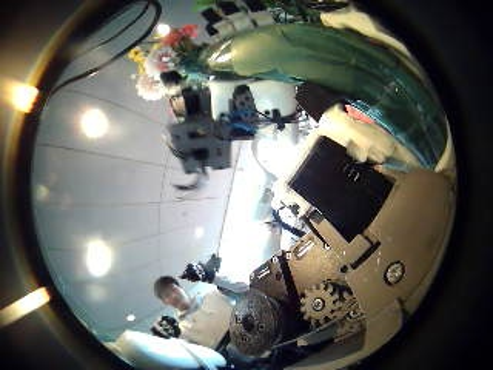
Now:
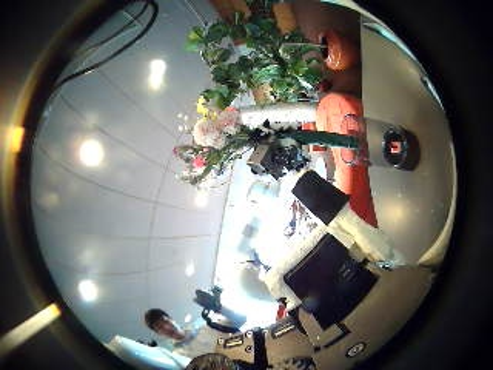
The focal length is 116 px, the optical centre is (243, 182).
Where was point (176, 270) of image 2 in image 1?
[185, 232]
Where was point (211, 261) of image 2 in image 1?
[219, 223]
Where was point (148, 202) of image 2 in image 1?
[154, 165]
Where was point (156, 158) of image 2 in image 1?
[162, 119]
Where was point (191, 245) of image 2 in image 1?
[200, 208]
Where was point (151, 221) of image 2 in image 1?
[160, 185]
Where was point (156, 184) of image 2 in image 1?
[163, 147]
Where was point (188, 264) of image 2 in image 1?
[197, 226]
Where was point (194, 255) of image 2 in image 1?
[203, 217]
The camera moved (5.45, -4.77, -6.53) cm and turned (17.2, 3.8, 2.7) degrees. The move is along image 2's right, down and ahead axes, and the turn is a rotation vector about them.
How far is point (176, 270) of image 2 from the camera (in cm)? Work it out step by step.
Match in image 1: (185, 232)
Lens distortion: too large to triangulate
Depth ≈ 174.7 cm
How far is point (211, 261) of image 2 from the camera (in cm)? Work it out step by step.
Match in image 1: (219, 223)
Lens distortion: too large to triangulate
Depth ≈ 281.3 cm
